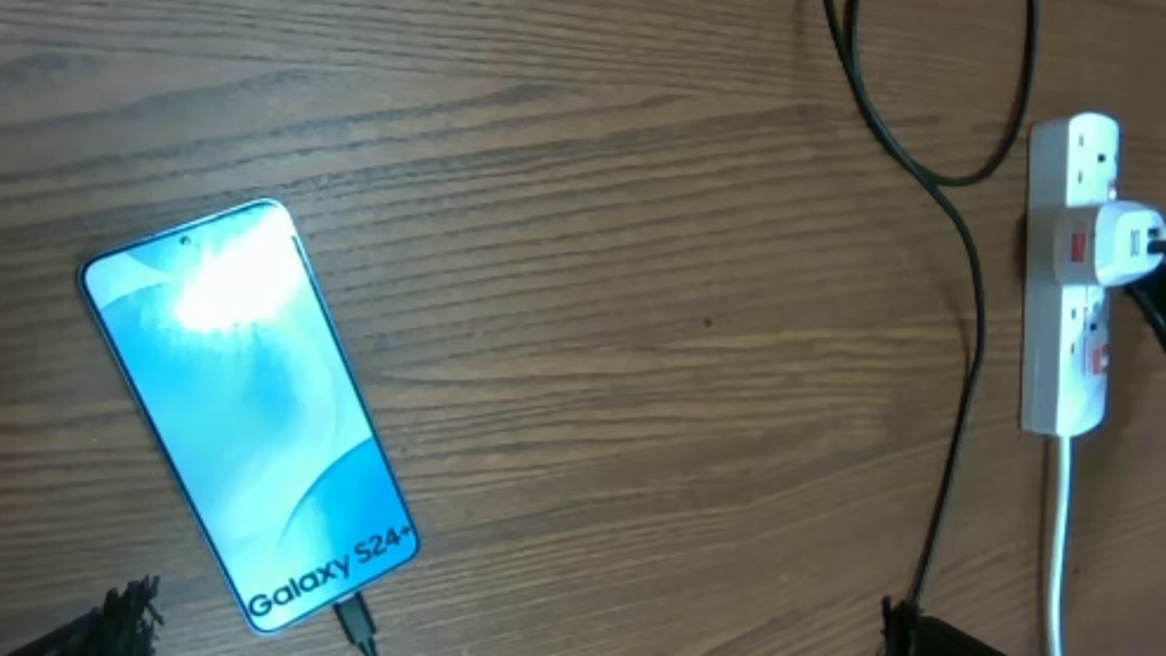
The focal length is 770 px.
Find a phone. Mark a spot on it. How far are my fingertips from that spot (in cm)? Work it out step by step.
Where the fingertips would meet: at (518, 648), depth ≈ 9.5 cm
Phone: at (206, 303), depth ≈ 27.9 cm
Forward = object depth − fingertip depth = 27.9 − 9.5 = 18.4 cm
Right of the fingertips ≈ -11.6 cm
Down from the fingertips ≈ -6.1 cm
Total distance = √(forward² + right² + down²) = √(18.4² + (-11.6)² + (-6.1)²) = 22.6 cm
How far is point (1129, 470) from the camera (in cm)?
59.2
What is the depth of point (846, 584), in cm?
46.1
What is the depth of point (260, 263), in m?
0.285
